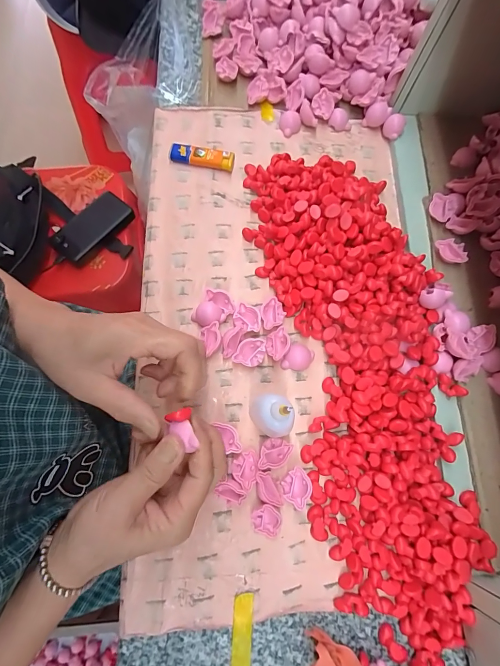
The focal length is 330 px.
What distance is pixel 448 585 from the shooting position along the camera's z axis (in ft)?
0.952

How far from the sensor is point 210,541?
301 millimetres

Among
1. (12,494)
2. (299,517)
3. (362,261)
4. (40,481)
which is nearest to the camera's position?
(12,494)

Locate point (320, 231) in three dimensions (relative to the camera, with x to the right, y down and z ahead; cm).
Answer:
(7.7, -11.0, 37.1)

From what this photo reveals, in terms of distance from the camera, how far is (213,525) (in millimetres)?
304

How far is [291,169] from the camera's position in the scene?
1.352ft

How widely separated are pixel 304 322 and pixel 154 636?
327mm

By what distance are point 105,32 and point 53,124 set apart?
1.204 metres

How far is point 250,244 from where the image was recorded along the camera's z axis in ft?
1.319

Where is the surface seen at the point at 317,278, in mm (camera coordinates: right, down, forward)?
(73, -57, 360)

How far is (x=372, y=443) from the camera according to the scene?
312 millimetres

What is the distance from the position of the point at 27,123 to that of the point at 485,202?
2.167 m

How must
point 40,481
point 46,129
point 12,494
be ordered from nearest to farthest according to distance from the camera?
point 12,494, point 40,481, point 46,129

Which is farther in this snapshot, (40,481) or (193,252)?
(193,252)

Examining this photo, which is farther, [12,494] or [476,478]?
[476,478]

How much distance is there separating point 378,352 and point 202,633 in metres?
0.311

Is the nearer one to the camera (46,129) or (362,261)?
(362,261)

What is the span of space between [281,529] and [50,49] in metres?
2.445

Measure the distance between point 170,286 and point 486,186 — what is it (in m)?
0.393

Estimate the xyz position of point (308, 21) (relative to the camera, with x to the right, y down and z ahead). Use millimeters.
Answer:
(83, -437, 497)

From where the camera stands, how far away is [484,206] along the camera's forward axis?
0.404m

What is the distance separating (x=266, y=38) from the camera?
1.584 ft

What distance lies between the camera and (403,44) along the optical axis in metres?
0.486
